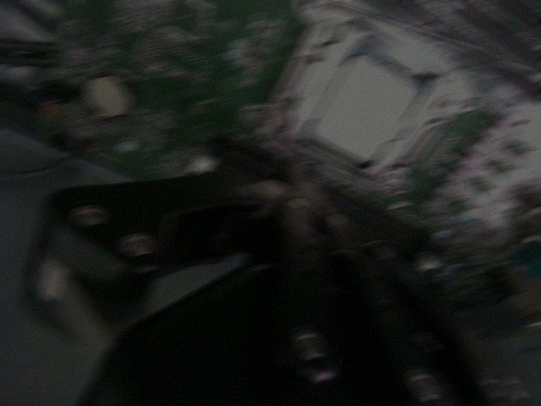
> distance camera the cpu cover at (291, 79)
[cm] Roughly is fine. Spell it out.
Sixteen centimetres
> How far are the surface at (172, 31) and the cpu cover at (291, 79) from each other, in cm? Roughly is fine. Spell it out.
Six centimetres
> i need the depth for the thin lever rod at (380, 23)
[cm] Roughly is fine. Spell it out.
Fifteen centimetres
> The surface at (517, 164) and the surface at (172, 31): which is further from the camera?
The surface at (517, 164)
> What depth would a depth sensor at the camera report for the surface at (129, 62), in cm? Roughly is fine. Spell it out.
Sixteen centimetres
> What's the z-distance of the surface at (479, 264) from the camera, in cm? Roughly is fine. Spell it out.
Twenty-three centimetres
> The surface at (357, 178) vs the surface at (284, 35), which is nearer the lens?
The surface at (284, 35)
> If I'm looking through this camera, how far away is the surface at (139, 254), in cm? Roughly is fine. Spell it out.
Seven centimetres
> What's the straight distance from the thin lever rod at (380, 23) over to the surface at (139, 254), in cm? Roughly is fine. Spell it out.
Fourteen centimetres
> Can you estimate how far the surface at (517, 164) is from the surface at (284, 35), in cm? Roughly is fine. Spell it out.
Fifteen centimetres
